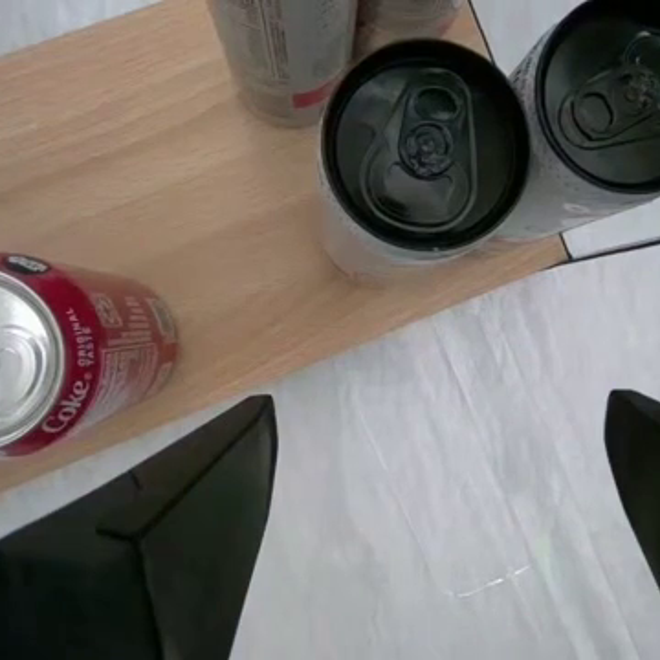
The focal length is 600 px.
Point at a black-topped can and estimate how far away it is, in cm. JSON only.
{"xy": [422, 136], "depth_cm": 14.9}
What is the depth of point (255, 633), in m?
0.341
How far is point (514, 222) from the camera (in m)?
0.206
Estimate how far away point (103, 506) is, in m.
0.064
